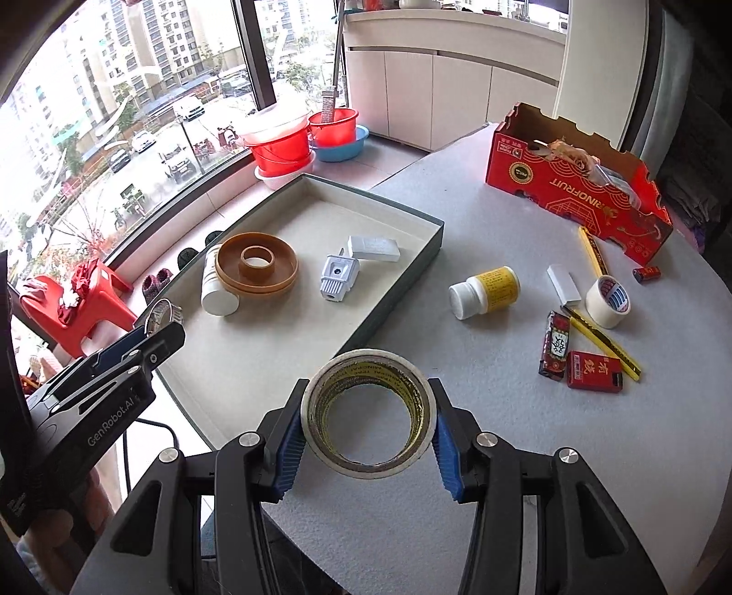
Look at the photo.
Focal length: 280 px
### How much distance separates the camera from pixel (280,368)?
23.1 cm

### Which would the camera see as farther away: the small white block at (372,247) or the grey table at (503,411)?
the small white block

### How long would a straight line from the grey table at (503,411) to the yellow-labelled bottle at (485,290) be?
10.3 cm

### How far does the yellow-labelled bottle at (485,290) lie from the point of view of this shot?
22.5 cm

### Figure out whether pixel (298,541) or pixel (573,260) is nearer the camera.
pixel (298,541)

### Along the viewing direction, how far away is pixel (499,127)?
29.4 cm

